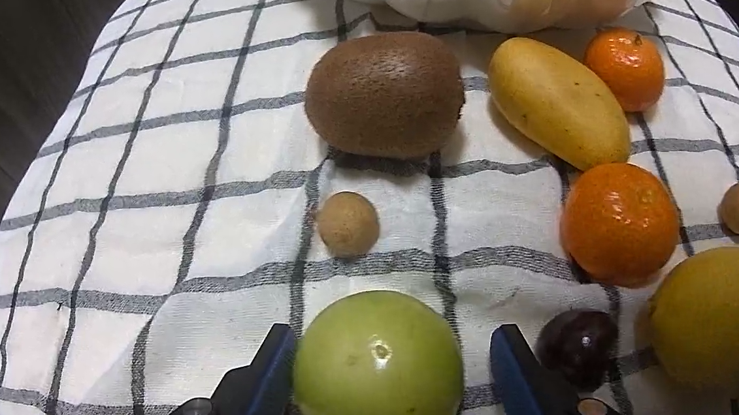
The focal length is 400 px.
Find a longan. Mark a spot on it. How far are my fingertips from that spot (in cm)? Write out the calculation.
Where the fingertips would meet: at (393, 335), depth ≈ 13.1 cm
Longan: at (348, 224), depth ≈ 14.0 cm
Forward = object depth − fingertip depth = 14.0 − 13.1 = 0.9 cm
Right of the fingertips ≈ -1.6 cm
Down from the fingertips ≈ -3.7 cm
Distance = √(forward² + right² + down²) = √(0.9² + (-1.6)² + (-3.7)²) = 4.1 cm
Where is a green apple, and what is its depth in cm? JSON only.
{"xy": [377, 375], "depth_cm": 9.0}
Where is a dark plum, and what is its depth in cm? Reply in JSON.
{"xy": [577, 349], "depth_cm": 11.1}
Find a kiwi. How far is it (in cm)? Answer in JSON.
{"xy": [386, 94], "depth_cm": 13.7}
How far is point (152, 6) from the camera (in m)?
0.265
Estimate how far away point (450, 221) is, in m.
0.154
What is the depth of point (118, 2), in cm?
69.9
